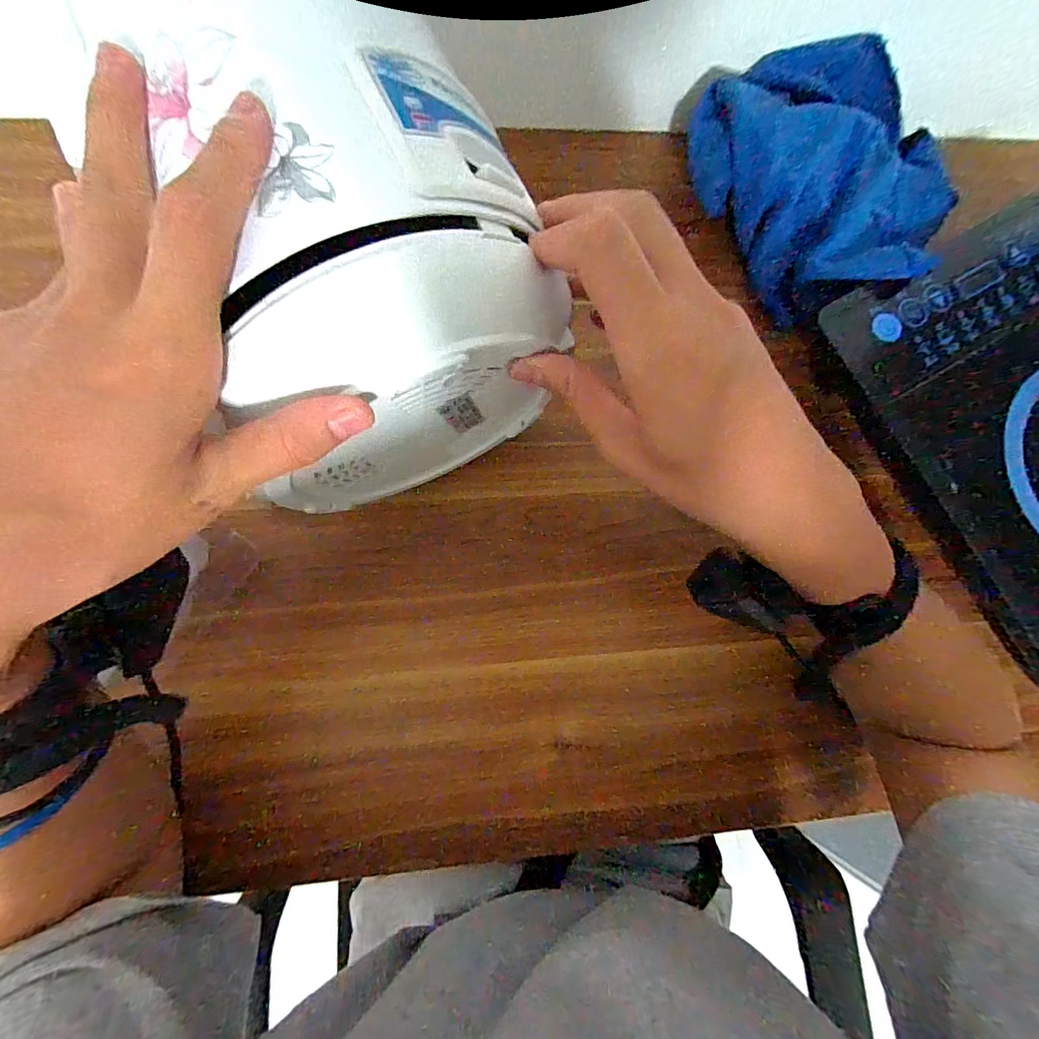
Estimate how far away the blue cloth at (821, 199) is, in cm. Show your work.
Edge pixels: (776, 50), (879, 284)
Real size ≈ 21.6 cm
Size in pixels = √((879 - 776)² + (284 - 50)²) = 256 px
Focal length ≈ 440 px
Depth = focal length × real size / size in pixels = 440 × 21.6 / 256 = 37.1 cm
